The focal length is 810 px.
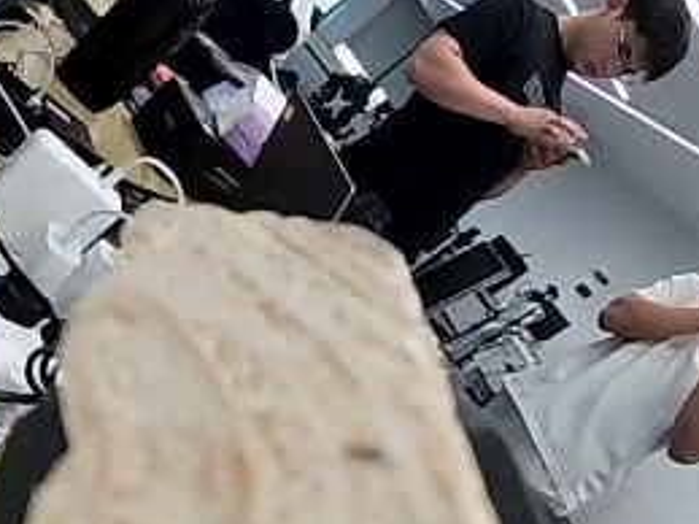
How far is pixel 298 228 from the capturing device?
88mm

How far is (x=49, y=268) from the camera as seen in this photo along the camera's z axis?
52.6 centimetres

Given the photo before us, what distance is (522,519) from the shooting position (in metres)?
0.069

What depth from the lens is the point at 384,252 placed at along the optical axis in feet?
0.291

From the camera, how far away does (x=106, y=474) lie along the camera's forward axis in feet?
0.194

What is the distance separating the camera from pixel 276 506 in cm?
5.8

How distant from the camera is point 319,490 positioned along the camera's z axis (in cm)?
6.0

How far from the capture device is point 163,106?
118.4cm

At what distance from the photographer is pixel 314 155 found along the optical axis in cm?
88.9
